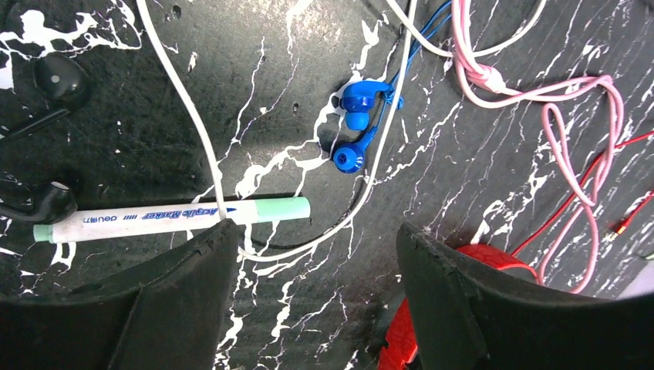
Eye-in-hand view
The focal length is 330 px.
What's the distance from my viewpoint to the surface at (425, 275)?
11.0 centimeters
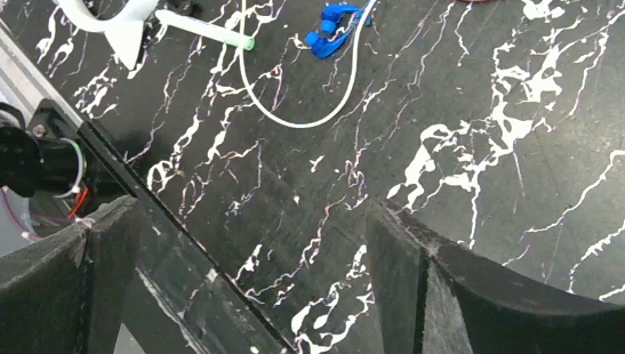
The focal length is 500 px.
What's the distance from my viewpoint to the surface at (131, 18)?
48.4 centimeters
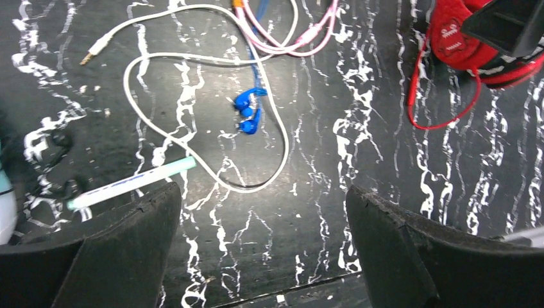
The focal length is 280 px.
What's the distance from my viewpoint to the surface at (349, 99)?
35.1 centimeters
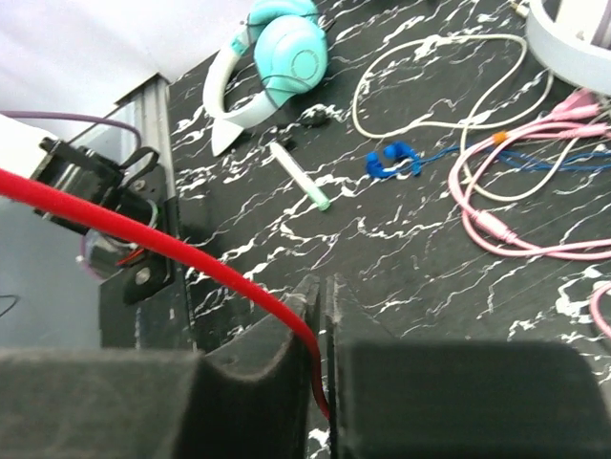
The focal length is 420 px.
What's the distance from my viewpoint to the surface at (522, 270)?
29.8 centimeters
